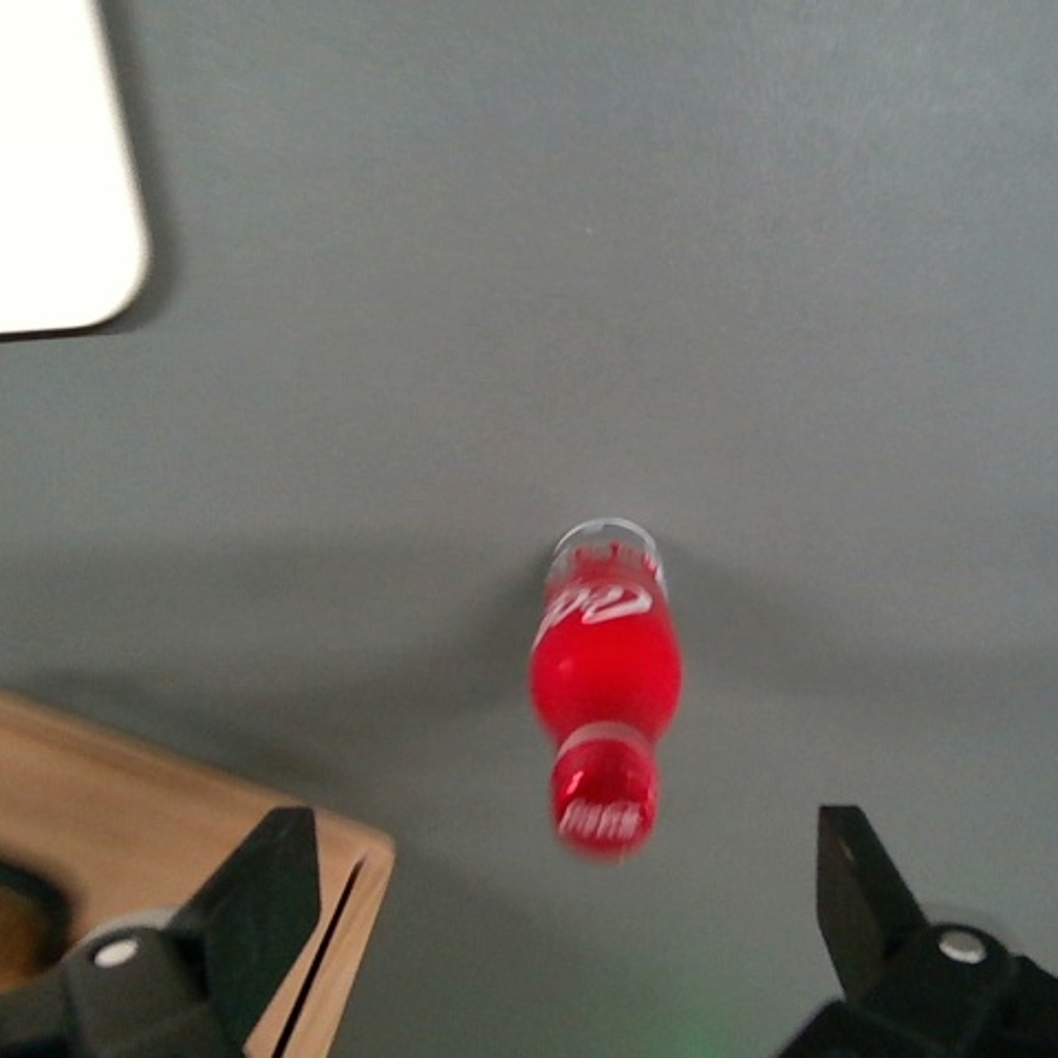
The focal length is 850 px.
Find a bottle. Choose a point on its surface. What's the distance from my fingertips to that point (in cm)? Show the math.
Where the fingertips would meet: pixel (558, 822), depth ≈ 15.5 cm
Bottle: pixel (602, 664), depth ≈ 27.1 cm
Forward = object depth − fingertip depth = 27.1 − 15.5 = 11.6 cm
Right of the fingertips ≈ 0.7 cm
Down from the fingertips ≈ -1.1 cm
Straight-line distance = √(forward² + right² + down²) = √(11.6² + 0.7² + (-1.1)²) = 11.7 cm
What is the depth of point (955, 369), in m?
0.374
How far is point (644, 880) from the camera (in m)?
0.435
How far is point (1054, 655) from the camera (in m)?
0.412
